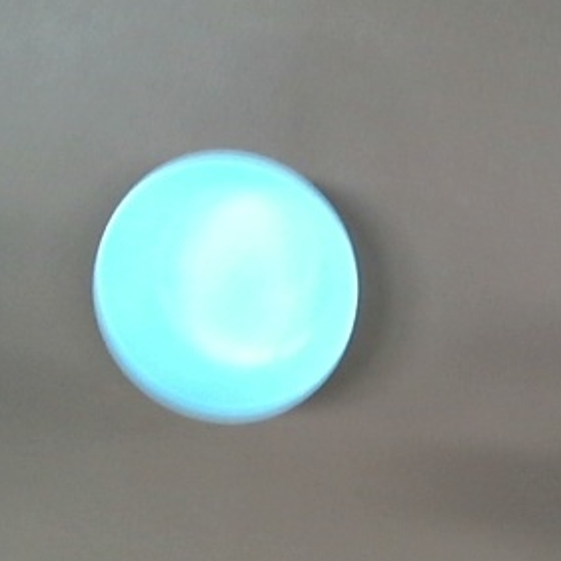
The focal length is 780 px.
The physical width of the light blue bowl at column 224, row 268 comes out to 0.122 meters.
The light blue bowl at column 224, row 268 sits 0.385 meters from the camera.
